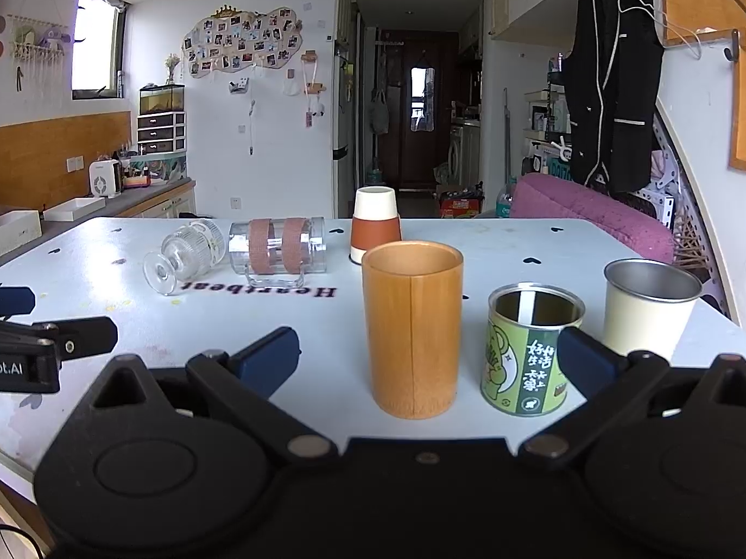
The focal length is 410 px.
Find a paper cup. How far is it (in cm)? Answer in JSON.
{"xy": [375, 227], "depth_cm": 55.9}
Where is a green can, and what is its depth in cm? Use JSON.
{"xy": [523, 379], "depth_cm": 27.0}
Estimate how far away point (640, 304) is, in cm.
25.3
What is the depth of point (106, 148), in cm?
210.6
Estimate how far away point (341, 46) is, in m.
2.60
